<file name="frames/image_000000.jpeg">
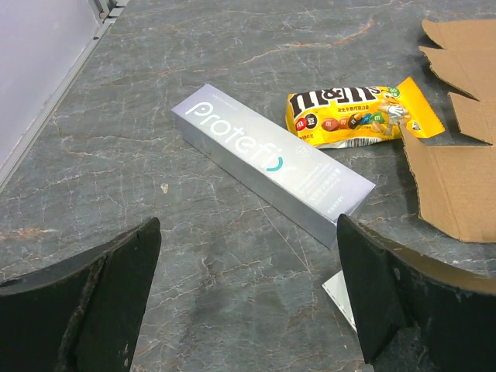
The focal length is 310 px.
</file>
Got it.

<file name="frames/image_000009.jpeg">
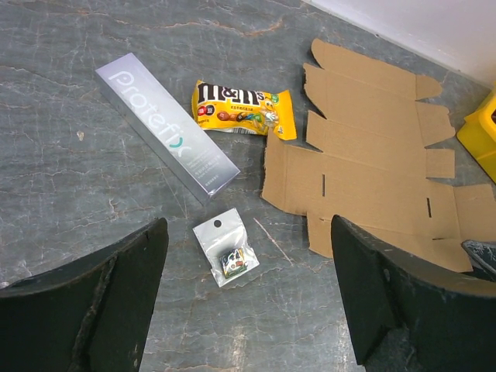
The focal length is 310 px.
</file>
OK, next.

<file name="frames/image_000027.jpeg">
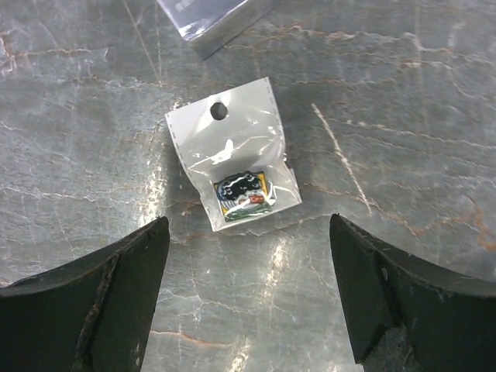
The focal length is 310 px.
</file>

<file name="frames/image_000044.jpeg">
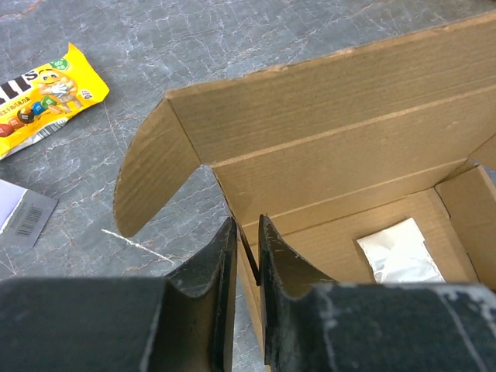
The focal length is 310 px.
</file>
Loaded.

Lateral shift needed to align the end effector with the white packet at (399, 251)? 11.8 cm right or so.
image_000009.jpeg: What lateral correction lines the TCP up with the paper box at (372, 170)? Roughly 17.0 cm right for the paper box at (372, 170).
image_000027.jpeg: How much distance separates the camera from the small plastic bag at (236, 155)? About 14.4 cm.
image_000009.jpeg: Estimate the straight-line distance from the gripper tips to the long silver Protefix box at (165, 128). I'd put it at 19.0 cm.
